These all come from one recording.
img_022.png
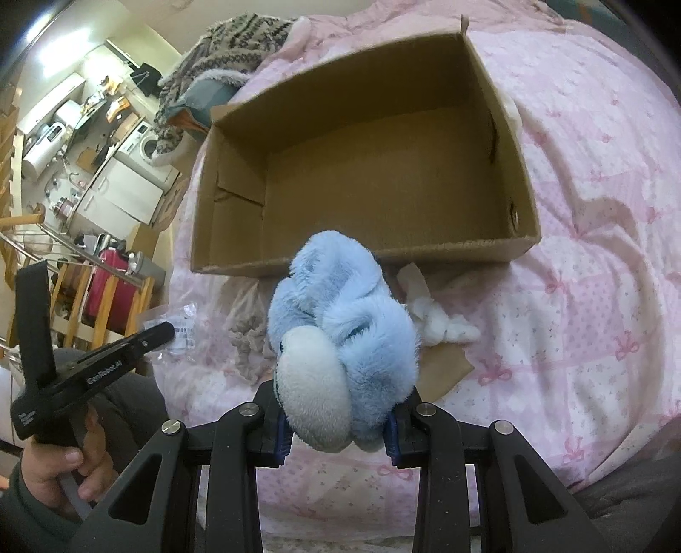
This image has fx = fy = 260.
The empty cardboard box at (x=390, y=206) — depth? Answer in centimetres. 24.1 centimetres
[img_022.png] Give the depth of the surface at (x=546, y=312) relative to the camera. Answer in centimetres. 14.8 centimetres
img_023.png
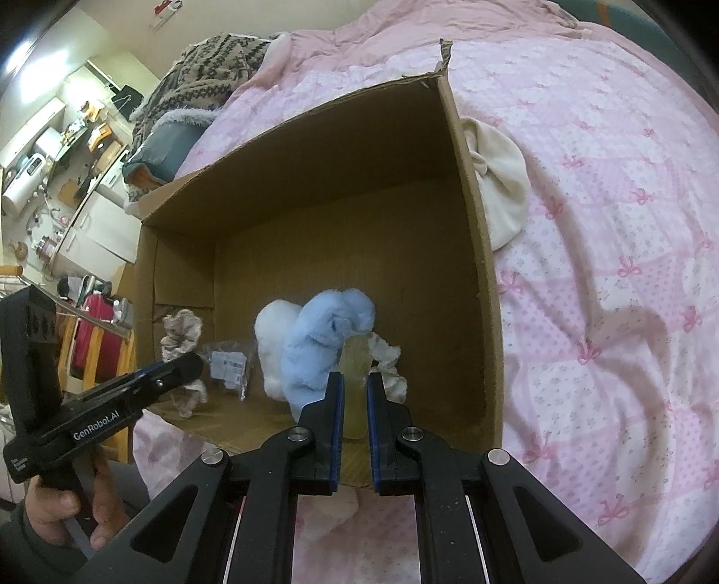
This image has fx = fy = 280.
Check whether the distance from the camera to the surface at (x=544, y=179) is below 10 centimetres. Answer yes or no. no
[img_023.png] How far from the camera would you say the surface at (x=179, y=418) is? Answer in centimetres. 17.5 centimetres
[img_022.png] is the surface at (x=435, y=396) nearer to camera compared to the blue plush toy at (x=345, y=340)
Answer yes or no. no
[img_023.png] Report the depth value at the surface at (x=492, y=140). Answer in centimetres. 18.9 centimetres
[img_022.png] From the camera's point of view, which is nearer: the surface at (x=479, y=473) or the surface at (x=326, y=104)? the surface at (x=479, y=473)
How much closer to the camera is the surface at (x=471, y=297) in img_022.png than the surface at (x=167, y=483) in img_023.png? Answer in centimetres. 6.1 centimetres
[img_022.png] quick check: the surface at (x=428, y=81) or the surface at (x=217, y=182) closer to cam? the surface at (x=428, y=81)
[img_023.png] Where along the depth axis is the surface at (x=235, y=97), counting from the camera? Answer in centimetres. 53.3 centimetres
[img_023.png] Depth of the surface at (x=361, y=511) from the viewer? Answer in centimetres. 16.7 centimetres
